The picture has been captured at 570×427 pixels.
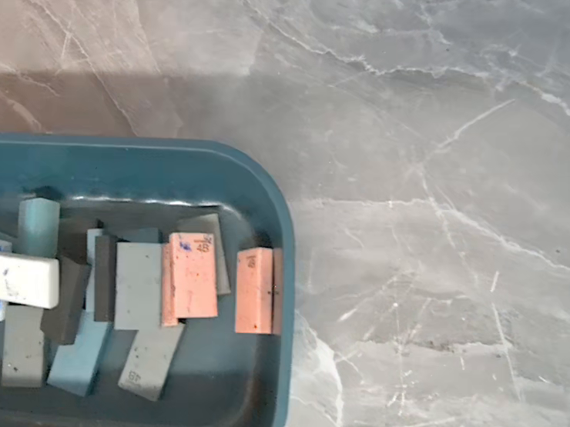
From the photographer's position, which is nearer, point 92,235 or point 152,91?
point 92,235

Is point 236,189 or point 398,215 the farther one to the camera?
point 398,215

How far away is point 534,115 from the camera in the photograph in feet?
1.104

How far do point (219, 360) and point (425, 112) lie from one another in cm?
18.8

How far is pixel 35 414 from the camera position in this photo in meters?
0.286

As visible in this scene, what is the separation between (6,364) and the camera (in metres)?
0.282

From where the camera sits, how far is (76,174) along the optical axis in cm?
29.1

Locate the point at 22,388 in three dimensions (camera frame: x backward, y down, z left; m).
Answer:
(-0.289, 0.098, 0.158)

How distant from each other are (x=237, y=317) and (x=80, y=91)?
172mm

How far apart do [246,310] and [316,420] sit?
0.072 metres

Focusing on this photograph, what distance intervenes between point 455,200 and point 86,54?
24.9 centimetres

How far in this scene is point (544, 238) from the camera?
32.2cm

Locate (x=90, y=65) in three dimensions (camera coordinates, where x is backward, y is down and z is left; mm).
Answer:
(-334, -91, 130)

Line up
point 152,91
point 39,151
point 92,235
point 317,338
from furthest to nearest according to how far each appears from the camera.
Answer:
point 152,91 > point 317,338 > point 92,235 > point 39,151

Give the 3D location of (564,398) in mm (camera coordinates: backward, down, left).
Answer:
(-304, 96, -152)

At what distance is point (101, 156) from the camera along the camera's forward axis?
26.5 cm

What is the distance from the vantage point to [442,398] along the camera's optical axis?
301mm

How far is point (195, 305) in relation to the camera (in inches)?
10.97

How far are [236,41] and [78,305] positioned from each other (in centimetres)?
18.4

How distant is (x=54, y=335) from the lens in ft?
0.905

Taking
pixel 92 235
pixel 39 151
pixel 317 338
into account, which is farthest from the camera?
pixel 317 338

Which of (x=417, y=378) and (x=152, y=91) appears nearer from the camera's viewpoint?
(x=417, y=378)

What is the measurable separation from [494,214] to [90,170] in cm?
23.6
